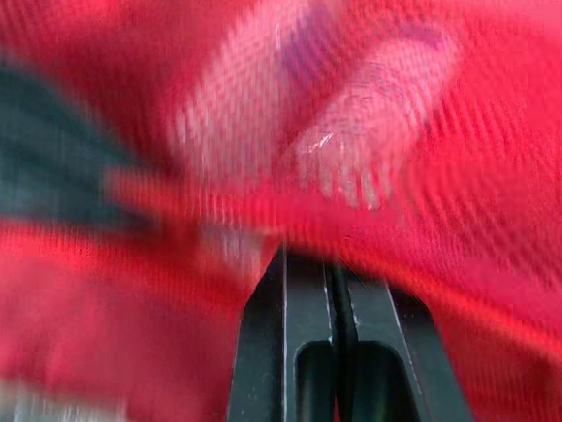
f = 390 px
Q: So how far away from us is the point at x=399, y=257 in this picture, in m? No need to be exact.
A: About 0.07 meters from the camera.
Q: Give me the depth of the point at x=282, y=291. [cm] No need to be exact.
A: Close to 7 centimeters.
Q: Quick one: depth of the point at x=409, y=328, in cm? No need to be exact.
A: It's 6 centimeters away.
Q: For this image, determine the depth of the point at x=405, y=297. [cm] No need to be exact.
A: It's 7 centimeters away.
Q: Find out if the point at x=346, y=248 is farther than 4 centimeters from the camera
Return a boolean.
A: true
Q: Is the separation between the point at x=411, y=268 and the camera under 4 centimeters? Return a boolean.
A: false
